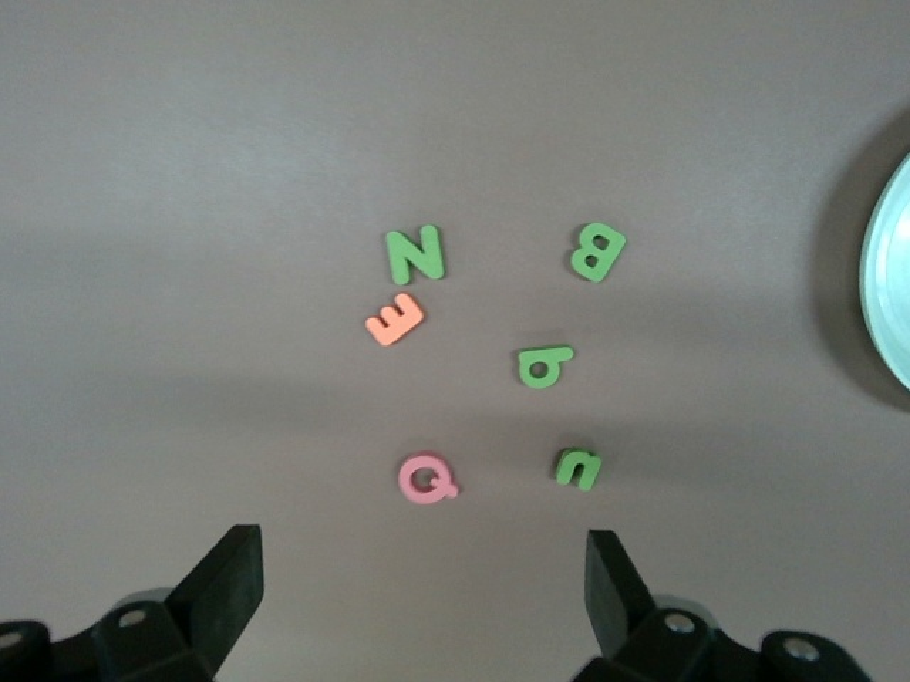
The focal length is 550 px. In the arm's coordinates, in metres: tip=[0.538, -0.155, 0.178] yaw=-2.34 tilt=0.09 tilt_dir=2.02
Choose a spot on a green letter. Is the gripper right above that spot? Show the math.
Green letter: pixel (405, 255)
Spot straight below the gripper: (452, 396)
Gap right in the picture ≈ -0.025 m
Gap up in the picture ≈ 0.089 m
Picture right, in the arm's axes = (cos(yaw), sin(yaw)) = (cos(-2.34), sin(-2.34)) = (-0.696, -0.718)
Picture up, in the arm's axes = (-sin(yaw), cos(yaw)) = (0.718, -0.696)
Move = gap right × picture right + gap up × picture up = -0.025 × (-0.696, -0.718) + 0.089 × (0.718, -0.696) = (0.081, -0.044) m
New position = tip + move = (0.538, -0.155) + (0.081, -0.044) = (0.619, -0.199) m
Distance to move = √(0.081² + (-0.044)²) = 0.092 m
Lined up (within 0.02 m)? 0.092 ≥ 0.02, so no
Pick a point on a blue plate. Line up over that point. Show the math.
Blue plate: pixel (886, 249)
Spot straight below the gripper: (452, 396)
Gap right in the picture ≈ 0.250 m
Gap up in the picture ≈ 0.087 m
Picture right, in the arm's axes = (cos(yaw), sin(yaw)) = (cos(-2.34), sin(-2.34)) = (-0.696, -0.718)
Picture up, in the arm's axes = (-sin(yaw), cos(yaw)) = (0.718, -0.696)
Move = gap right × picture right + gap up × picture up = 0.250 × (-0.696, -0.718) + 0.087 × (0.718, -0.696) = (-0.112, -0.240) m
New position = tip + move = (0.538, -0.155) + (-0.112, -0.240) = (0.426, -0.395) m
Distance to move = √((-0.112)² + (-0.240)²) = 0.265 m
Lined up before the move (within 0.02 m)? 0.265 ≥ 0.02, so no
